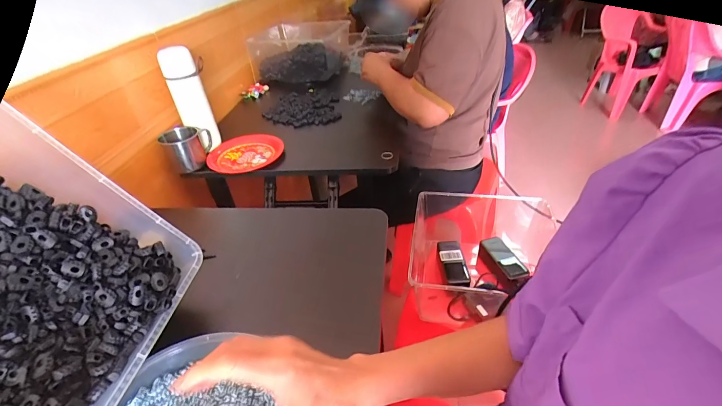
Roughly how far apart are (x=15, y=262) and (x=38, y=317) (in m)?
0.06

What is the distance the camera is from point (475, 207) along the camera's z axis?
3.584 ft

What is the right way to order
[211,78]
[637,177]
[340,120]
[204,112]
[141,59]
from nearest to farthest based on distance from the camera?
[637,177]
[141,59]
[204,112]
[340,120]
[211,78]

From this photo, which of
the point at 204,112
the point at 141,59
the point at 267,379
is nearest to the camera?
the point at 267,379

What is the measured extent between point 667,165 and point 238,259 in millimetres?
643

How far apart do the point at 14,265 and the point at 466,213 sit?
1007mm

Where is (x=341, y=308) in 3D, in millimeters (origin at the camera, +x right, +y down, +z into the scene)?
(-41, 226, 749)

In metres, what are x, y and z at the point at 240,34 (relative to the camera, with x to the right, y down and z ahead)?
(-0.360, -0.503, 1.044)

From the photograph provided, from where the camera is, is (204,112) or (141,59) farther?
(204,112)

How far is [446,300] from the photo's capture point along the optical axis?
0.82 meters

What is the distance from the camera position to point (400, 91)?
30.75 inches

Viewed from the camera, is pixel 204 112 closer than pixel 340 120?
Yes

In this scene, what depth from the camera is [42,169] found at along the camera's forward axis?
1.309 feet

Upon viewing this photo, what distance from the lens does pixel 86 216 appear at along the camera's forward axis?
1.377ft

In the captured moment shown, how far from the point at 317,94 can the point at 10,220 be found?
763mm

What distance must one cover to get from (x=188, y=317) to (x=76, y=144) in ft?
1.20

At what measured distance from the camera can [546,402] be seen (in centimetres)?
24.2

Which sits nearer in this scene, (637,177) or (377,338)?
(637,177)

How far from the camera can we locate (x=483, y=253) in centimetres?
85.0

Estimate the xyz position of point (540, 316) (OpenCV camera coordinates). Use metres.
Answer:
(0.153, 0.096, 0.299)

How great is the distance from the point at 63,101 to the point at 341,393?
64.3 centimetres

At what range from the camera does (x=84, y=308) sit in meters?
0.37

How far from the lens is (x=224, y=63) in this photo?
105.9 centimetres
